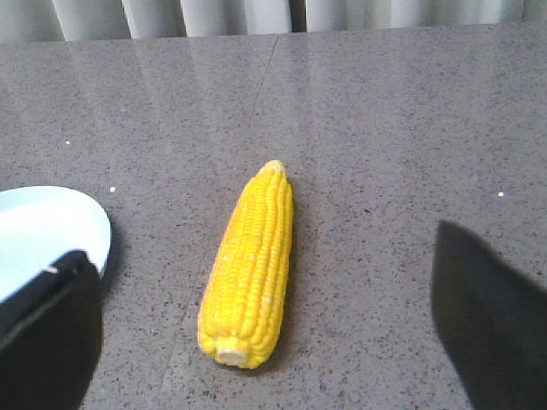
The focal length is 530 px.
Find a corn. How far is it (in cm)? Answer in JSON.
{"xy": [239, 317], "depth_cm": 31.0}
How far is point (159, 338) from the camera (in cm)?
35.5
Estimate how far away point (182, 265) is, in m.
0.406
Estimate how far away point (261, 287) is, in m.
0.326
